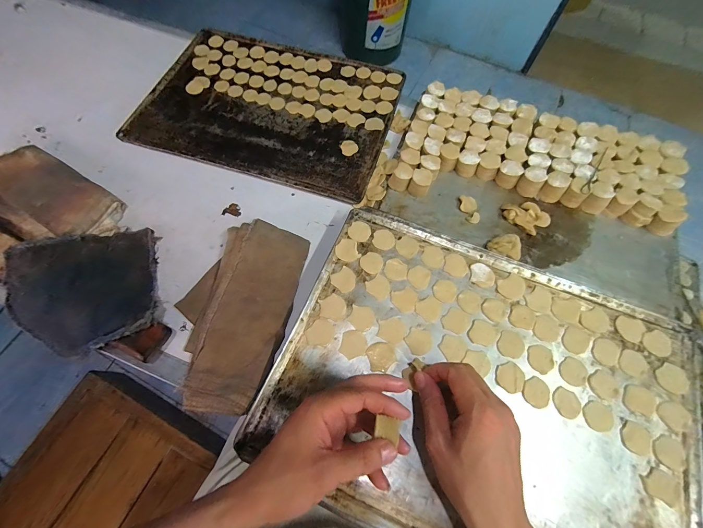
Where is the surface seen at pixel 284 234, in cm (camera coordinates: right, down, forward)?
(-9.7, -4.3, 43.5)

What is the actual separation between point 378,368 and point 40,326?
17.02 inches

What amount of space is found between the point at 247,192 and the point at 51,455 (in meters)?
1.000

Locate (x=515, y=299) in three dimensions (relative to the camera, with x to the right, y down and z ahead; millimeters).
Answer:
(211, 45, 384)

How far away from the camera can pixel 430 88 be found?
21.43 inches

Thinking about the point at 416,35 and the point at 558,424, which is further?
the point at 416,35

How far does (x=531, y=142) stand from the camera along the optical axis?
0.495 meters

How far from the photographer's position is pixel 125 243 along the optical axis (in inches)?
17.31

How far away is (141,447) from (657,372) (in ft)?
3.778

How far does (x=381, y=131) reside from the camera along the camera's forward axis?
21.54 inches

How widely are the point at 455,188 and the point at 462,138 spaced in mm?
85

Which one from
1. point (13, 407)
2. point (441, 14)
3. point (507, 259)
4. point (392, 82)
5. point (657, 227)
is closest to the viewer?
point (507, 259)

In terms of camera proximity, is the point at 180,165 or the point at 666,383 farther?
the point at 180,165

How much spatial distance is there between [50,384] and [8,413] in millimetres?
162

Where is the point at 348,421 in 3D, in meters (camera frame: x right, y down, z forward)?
(-0.003, 0.152, 0.289)

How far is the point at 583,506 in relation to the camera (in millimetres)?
300

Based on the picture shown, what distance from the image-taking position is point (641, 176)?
1.544 ft

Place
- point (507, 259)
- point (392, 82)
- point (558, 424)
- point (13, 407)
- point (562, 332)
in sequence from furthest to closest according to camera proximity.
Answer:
point (13, 407) > point (392, 82) > point (507, 259) > point (562, 332) > point (558, 424)

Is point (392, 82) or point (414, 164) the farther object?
point (392, 82)

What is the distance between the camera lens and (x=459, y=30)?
182.2cm

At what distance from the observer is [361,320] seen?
0.370 metres

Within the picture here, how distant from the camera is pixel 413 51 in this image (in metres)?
1.913

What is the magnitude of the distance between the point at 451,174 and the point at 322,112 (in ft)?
0.880
